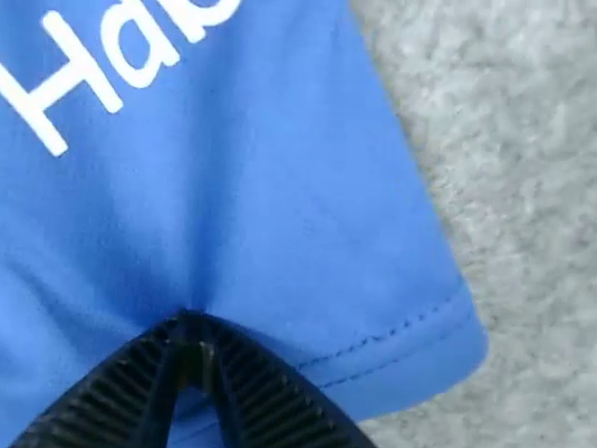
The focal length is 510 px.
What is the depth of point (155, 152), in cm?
9.7
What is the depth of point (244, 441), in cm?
9.0
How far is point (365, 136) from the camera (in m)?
0.096
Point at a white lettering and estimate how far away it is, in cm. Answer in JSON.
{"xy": [82, 67], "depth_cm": 9.2}
